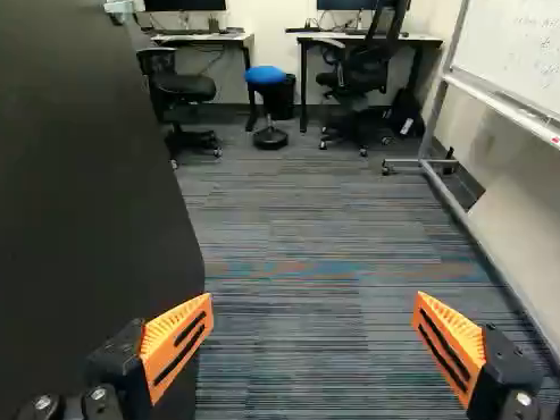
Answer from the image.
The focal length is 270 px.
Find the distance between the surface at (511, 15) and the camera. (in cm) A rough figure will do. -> It's roughly 112 centimetres from the lens.
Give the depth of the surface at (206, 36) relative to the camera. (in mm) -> The surface at (206, 36) sits about 2537 millimetres away.
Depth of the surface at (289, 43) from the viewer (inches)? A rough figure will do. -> About 115 inches.
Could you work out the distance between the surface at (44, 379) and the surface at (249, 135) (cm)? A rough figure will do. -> ~265 centimetres
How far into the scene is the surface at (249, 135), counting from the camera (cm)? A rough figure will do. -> 278 centimetres from the camera.
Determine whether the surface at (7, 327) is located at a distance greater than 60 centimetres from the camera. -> no
